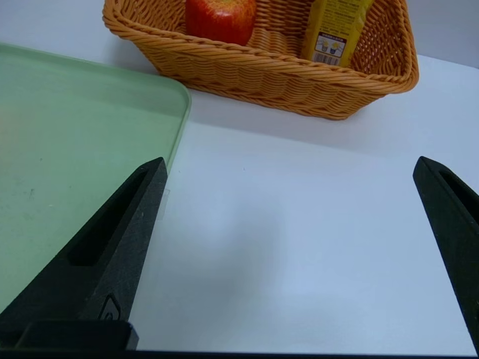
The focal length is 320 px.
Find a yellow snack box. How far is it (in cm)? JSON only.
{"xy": [337, 15], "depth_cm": 33.0}
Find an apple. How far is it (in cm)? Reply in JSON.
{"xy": [219, 19], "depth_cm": 32.0}
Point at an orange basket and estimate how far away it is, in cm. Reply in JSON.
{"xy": [257, 74], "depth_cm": 31.0}
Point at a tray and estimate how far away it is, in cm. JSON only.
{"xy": [80, 118], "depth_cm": 31.8}
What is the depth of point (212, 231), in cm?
28.3
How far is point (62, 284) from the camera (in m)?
0.067
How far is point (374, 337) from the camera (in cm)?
25.8
